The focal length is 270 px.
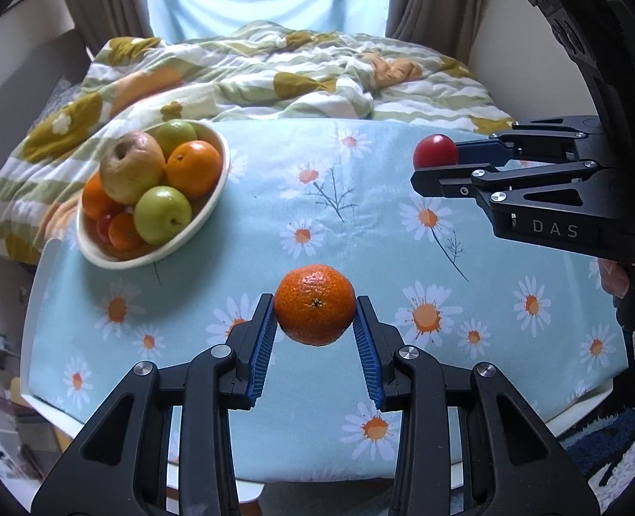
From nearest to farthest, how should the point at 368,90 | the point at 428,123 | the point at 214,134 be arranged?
the point at 214,134
the point at 428,123
the point at 368,90

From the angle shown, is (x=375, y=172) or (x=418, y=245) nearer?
(x=418, y=245)

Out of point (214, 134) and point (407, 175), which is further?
point (407, 175)

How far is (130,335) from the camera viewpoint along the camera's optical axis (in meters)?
0.19

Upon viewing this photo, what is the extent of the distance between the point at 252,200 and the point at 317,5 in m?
1.38

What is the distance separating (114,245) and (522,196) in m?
0.30

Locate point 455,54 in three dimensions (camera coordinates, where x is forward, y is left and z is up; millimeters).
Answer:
(933, -727, 1035)

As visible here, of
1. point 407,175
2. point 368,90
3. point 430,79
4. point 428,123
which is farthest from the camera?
point 430,79

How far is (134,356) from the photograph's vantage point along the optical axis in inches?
7.27

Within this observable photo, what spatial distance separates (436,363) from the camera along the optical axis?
72 millimetres

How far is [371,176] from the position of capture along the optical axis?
10.77 inches

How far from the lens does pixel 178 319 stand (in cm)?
20.3

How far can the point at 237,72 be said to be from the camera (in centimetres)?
64.7

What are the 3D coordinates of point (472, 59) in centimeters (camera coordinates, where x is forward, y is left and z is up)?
(86.9, -78.1, 95.7)

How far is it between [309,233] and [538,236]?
0.19 metres

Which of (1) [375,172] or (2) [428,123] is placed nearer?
(1) [375,172]

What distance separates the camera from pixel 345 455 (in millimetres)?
160

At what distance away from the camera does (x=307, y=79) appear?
59.2 cm

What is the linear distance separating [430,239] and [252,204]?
179 mm

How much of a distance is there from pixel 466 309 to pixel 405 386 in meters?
0.18

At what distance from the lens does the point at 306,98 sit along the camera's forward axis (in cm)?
50.6

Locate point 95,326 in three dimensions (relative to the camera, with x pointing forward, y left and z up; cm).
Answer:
(19.1, 22.1, -7.6)

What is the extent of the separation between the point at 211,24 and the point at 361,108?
46.14 inches
